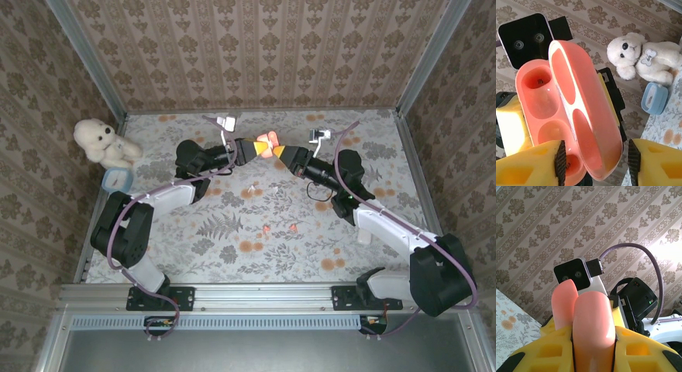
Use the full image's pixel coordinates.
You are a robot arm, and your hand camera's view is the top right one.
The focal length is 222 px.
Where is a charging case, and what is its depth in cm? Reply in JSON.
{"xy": [576, 111], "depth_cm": 9.1}
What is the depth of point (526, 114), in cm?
10.2
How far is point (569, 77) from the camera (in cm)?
9.8
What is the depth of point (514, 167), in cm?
7.0
